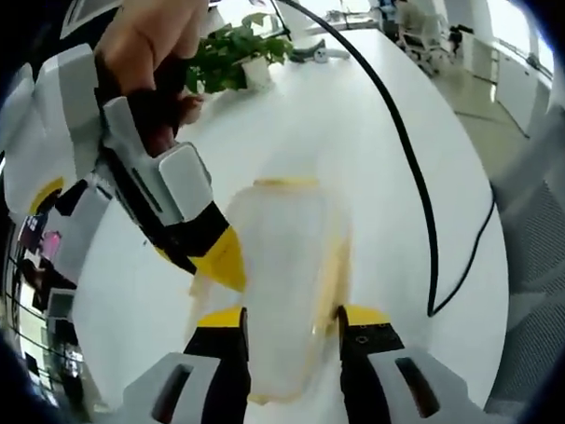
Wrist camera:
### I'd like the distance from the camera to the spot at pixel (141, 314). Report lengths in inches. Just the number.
9.6

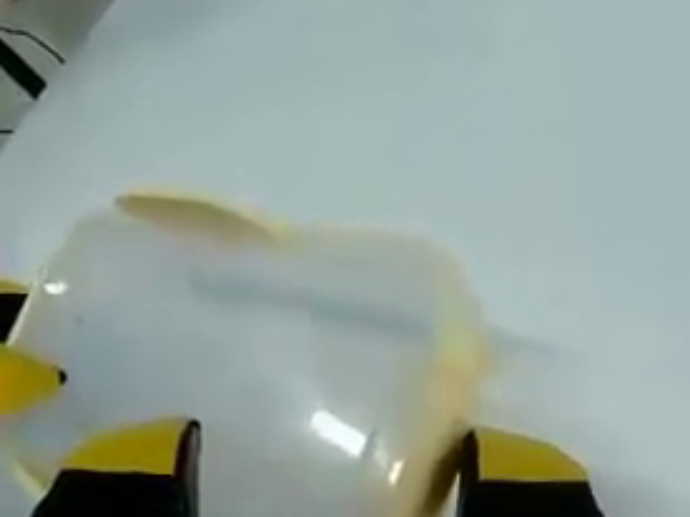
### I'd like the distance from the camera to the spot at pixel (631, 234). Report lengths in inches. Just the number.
7.0

